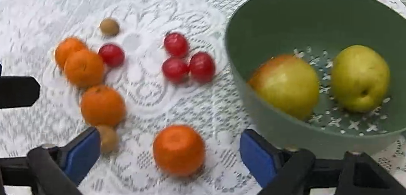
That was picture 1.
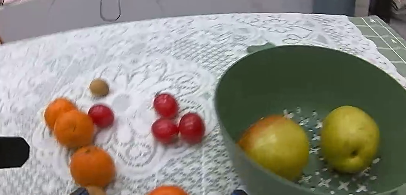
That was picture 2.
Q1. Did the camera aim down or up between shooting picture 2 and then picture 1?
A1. down

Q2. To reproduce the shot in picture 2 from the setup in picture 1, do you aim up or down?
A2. up

